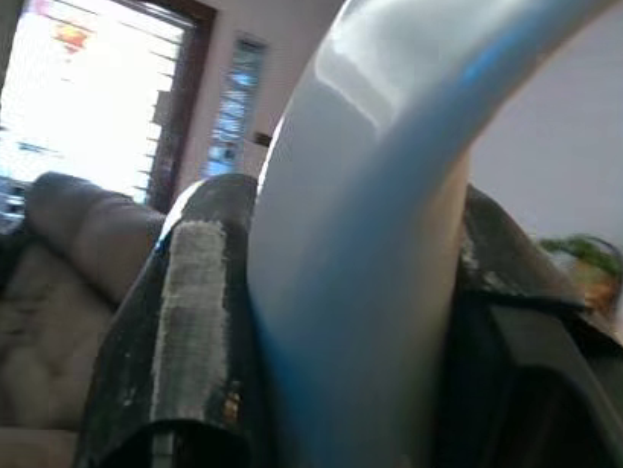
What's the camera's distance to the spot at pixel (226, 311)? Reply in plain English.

The camera sees the spot at pixel (226, 311) at a depth of 6.0 cm.

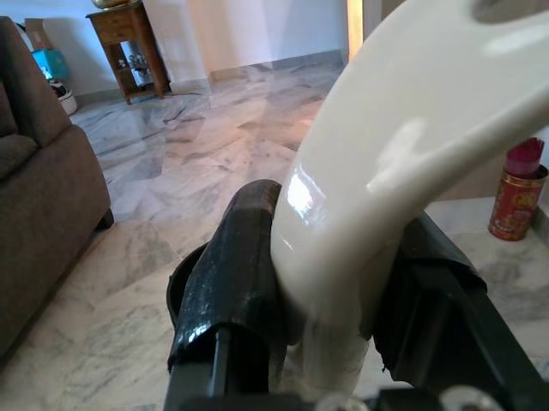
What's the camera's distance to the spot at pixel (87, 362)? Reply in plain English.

The camera sees the spot at pixel (87, 362) at a depth of 100.6 cm.

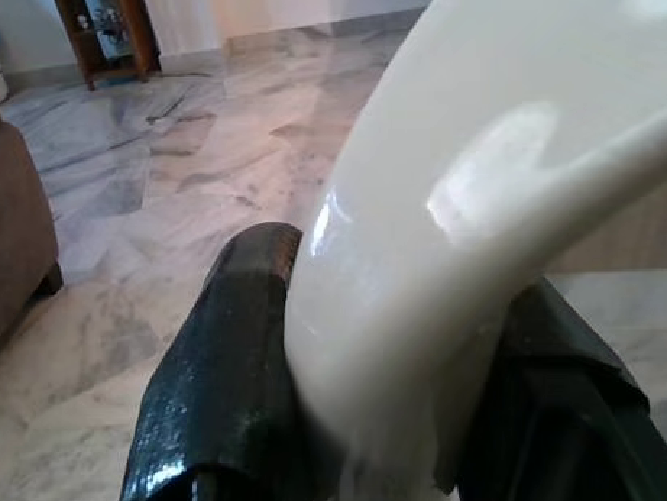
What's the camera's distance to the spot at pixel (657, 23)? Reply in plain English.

The camera sees the spot at pixel (657, 23) at a depth of 5.7 cm.

